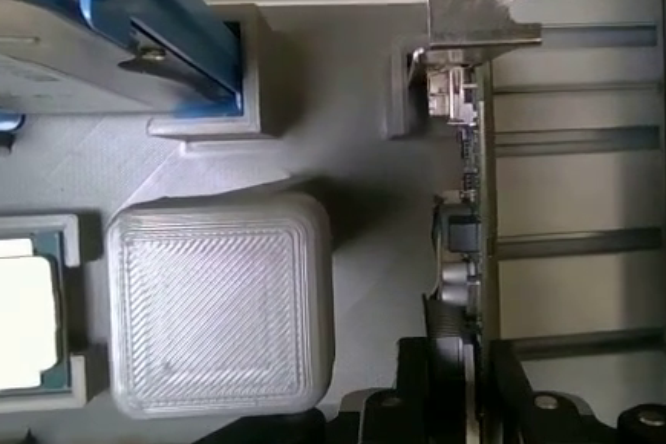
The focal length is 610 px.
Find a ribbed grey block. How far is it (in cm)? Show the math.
Pixel: (221, 303)
Edge pixels: (110, 309), (333, 300)
Size in the image = √((333 − 110)² + (309 − 300)²) = 223 px
Physical size ≈ 2.8 cm
Distance from the camera = focal length × physical size / size in the image = 610 × 2.8 / 223 = 7.7 cm
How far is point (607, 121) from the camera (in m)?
0.230
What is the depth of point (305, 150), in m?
0.213
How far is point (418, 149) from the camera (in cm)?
21.7
